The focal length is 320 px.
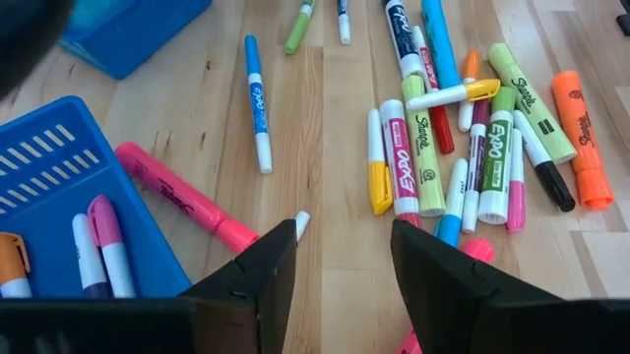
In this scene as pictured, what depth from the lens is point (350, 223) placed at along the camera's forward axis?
223 millimetres

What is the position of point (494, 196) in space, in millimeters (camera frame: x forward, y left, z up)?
(217, -122, -11)

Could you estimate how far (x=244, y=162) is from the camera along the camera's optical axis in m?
0.240

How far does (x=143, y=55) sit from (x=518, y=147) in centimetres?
31.6

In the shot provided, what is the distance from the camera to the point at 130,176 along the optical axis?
0.759 ft

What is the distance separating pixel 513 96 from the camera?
256 millimetres

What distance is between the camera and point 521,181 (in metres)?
0.227

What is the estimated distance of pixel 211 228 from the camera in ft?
0.677

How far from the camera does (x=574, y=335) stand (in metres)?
0.040

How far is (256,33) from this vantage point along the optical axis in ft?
0.979

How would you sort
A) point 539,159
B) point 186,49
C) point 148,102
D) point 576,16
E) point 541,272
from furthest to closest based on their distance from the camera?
point 576,16 > point 186,49 > point 148,102 > point 539,159 > point 541,272

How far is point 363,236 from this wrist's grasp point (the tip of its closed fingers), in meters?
0.113

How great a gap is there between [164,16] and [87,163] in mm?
141

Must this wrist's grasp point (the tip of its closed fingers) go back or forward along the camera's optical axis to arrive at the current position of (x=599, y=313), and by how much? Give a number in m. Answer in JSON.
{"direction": "back", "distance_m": 0.073}

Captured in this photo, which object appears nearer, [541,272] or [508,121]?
[541,272]

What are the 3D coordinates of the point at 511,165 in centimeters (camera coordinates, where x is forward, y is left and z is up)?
(23.5, -14.4, 1.1)

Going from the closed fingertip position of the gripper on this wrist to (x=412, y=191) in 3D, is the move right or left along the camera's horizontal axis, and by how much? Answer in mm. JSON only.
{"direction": "right", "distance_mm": 55}

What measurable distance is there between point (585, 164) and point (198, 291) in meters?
0.283

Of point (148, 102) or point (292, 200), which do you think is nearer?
point (292, 200)

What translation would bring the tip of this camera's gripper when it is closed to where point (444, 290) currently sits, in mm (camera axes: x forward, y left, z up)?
(-38, -19, -6)

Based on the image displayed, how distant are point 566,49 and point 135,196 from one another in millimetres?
386

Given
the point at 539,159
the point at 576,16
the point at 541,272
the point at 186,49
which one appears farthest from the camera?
the point at 576,16

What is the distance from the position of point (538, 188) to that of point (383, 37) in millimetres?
187

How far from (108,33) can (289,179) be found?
172mm

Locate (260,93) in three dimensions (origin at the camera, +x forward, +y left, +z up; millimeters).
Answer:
(256, 46, 69)

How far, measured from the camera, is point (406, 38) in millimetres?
277

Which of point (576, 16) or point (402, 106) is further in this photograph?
point (576, 16)
